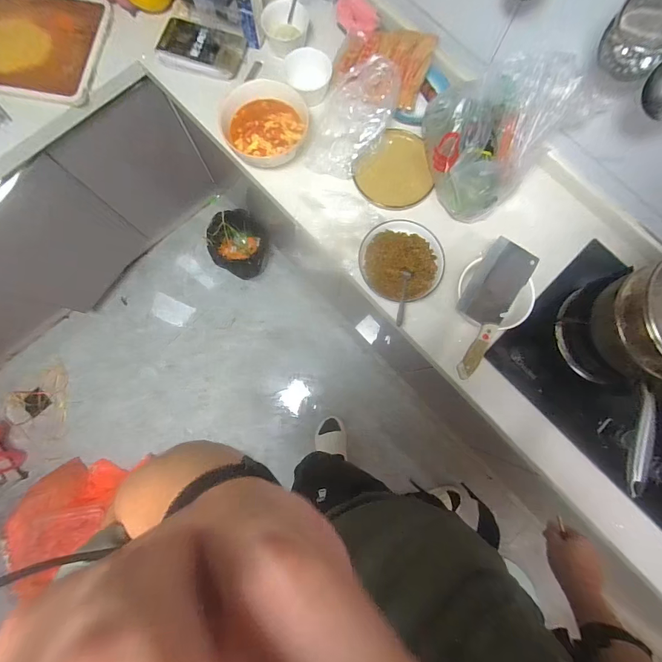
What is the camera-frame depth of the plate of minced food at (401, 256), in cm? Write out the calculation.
Edge pixels: (358, 260), (444, 261)
Real span across the view ≈ 20.1 cm
Span in the image = √((444 − 358)² + (261 − 260)²) = 86 px
Focal length ≈ 350 px
Distance from the camera = focal length × real span ÷ span in the image = 350 × 20.1 ÷ 86 = 81.8 cm
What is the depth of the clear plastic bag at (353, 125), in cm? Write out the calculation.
Edge pixels: (382, 57), (328, 174)
Real span across the view ≈ 31.5 cm
Span in the image = √((382 − 328)² + (174 − 57)²) = 129 px
Distance from the camera = focal length × real span ÷ span in the image = 350 × 31.5 ÷ 129 = 85.5 cm
